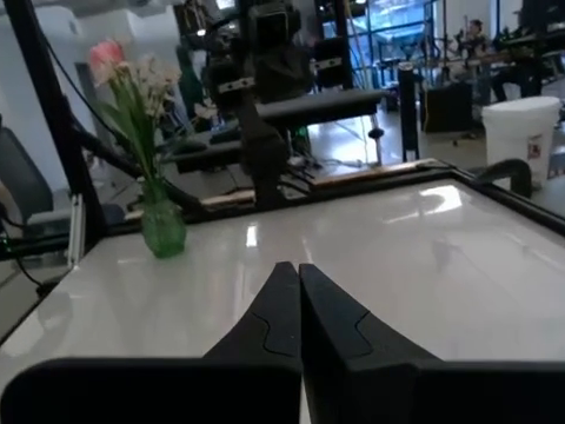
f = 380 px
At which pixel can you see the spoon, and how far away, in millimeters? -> not in view
